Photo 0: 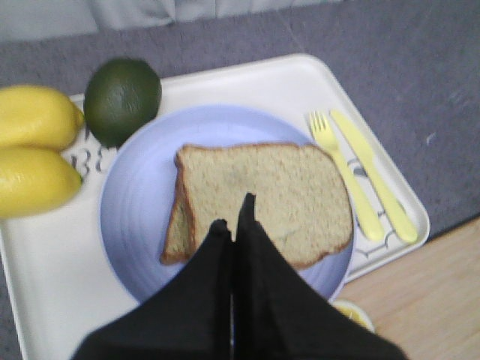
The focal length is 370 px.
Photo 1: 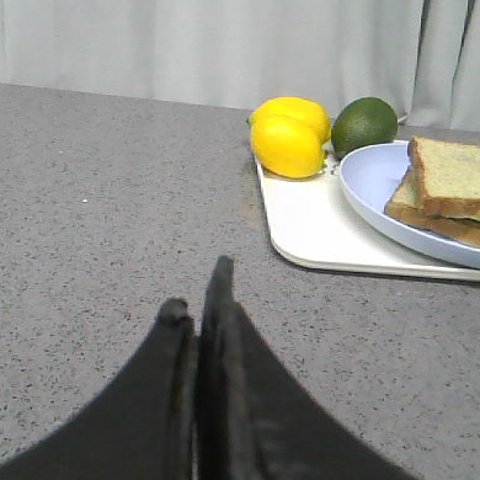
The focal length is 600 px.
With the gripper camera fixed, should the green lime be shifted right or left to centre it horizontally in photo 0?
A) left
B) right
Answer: B
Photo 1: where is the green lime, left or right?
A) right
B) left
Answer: A
